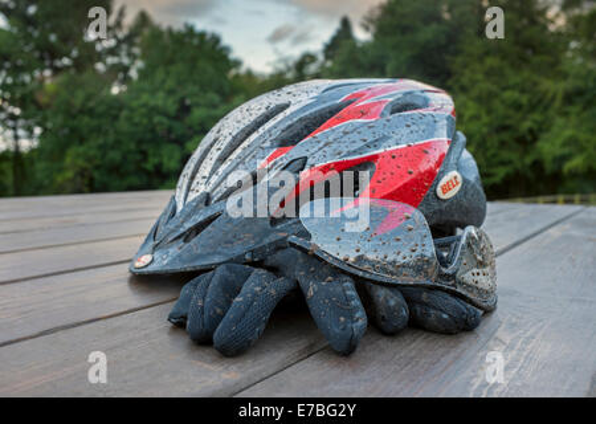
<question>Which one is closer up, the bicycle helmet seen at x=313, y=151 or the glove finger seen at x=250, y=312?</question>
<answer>The glove finger</answer>
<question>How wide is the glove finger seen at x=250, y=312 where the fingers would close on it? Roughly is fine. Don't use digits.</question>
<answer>Three centimetres</answer>
